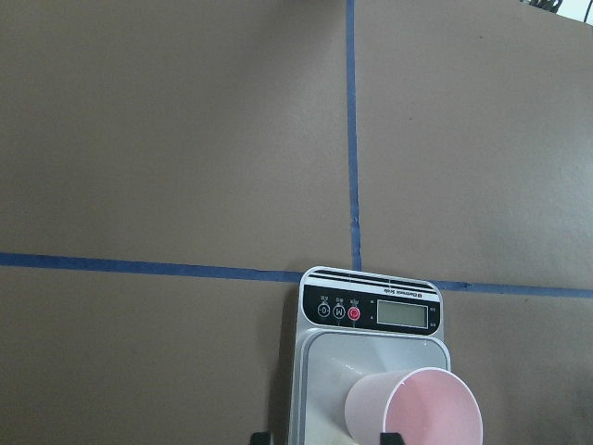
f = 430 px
Input: dist the spot at column 150, row 121 to the spot at column 552, row 140?
[A] 49.1 cm [B] 90.6 cm
Output: A
Input: dist the spot at column 305, row 326 to the spot at column 287, row 425?
[A] 24.9 cm [B] 8.3 cm [C] 14.4 cm [D] 4.8 cm
Output: B
Input: dist the spot at column 283, row 114 to the spot at column 208, row 146?
[A] 5.0 cm [B] 8.6 cm [C] 14.7 cm
Output: B
Input: Quick one: depth of the spot at column 283, row 114?
[A] 72.7 cm [B] 200.6 cm [C] 120.7 cm [D] 43.7 cm
Output: D
Input: What's the distance to the spot at column 150, row 121 from the camera position?
[A] 39.2 cm [B] 19.4 cm
Output: A
